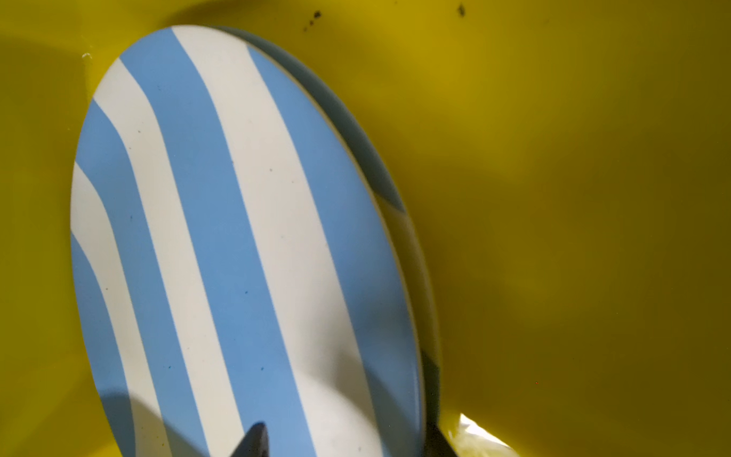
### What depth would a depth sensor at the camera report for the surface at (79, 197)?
About 169 mm from the camera.

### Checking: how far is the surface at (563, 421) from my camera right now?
89 mm.

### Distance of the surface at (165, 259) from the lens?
The camera is 143 mm from the surface at (165, 259).

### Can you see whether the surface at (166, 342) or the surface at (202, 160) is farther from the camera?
The farther one is the surface at (166, 342).

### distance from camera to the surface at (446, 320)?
Estimated at 100 mm.

